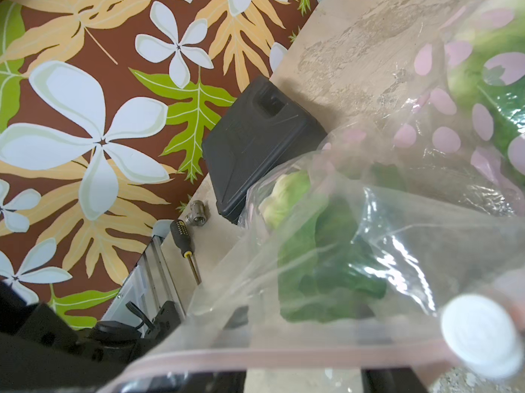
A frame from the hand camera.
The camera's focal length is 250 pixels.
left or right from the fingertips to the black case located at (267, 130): left
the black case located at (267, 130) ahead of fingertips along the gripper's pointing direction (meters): 0.31
